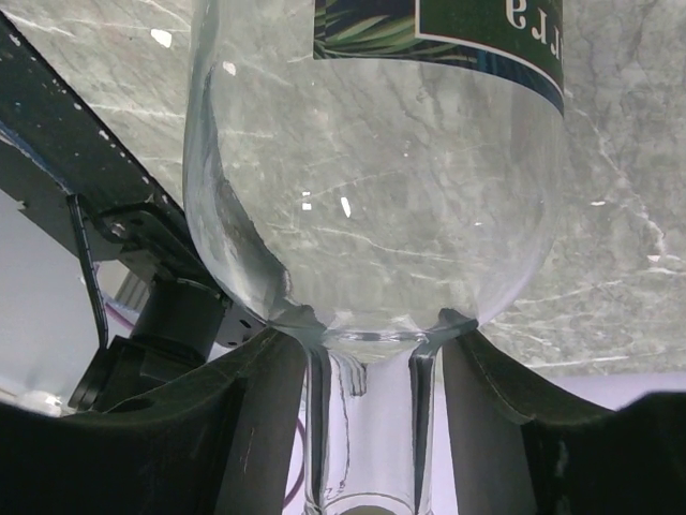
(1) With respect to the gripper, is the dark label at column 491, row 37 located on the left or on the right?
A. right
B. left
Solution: A
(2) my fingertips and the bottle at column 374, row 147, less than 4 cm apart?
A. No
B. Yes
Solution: A
